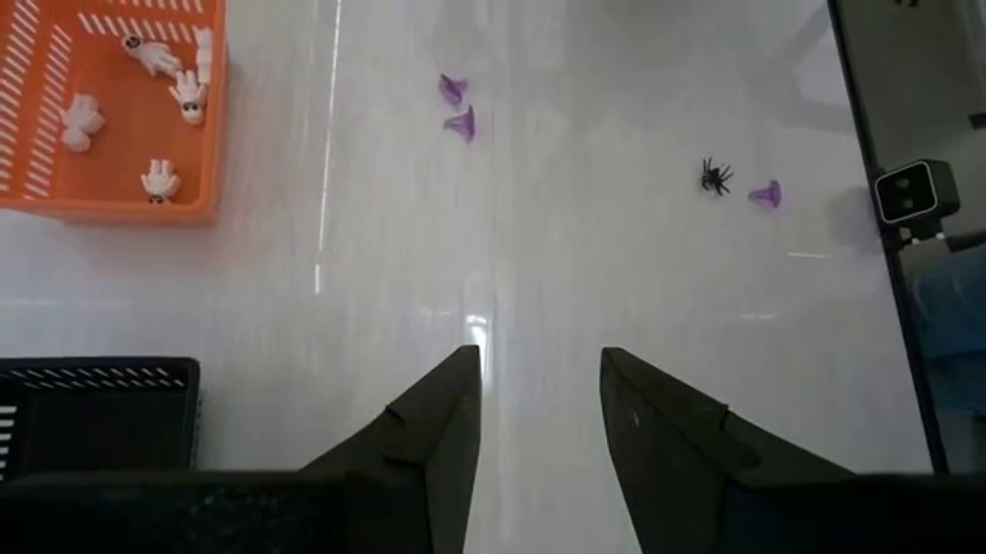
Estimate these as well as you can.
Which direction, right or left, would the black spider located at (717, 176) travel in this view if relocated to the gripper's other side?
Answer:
left
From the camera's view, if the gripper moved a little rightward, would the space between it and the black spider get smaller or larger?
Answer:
smaller
